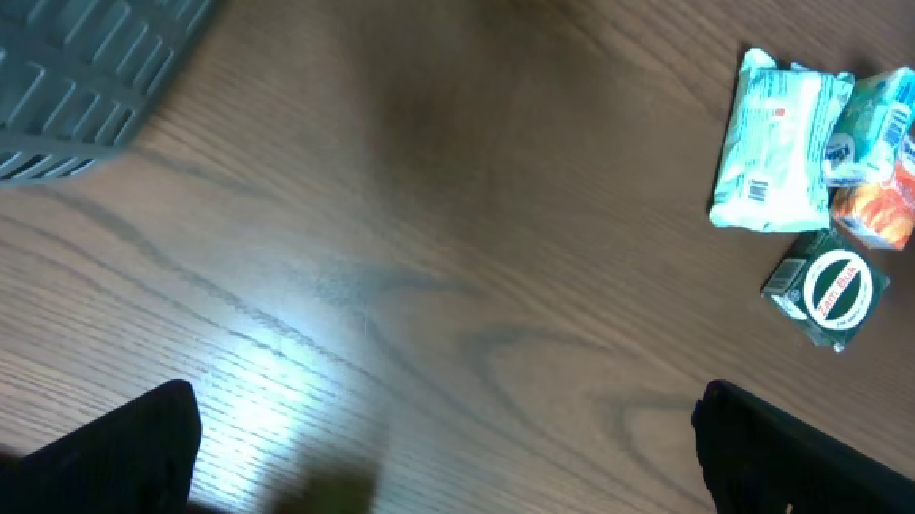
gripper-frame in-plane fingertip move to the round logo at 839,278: right: 10.9in, down: 4.5in
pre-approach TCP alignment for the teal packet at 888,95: right: 11.4in, up: 0.2in
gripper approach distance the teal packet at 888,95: 10.5in
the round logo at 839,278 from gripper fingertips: 15.0in
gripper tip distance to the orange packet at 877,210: 15.8in
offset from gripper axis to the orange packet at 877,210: right: 11.9in, down: 2.8in
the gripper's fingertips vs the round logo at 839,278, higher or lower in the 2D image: lower
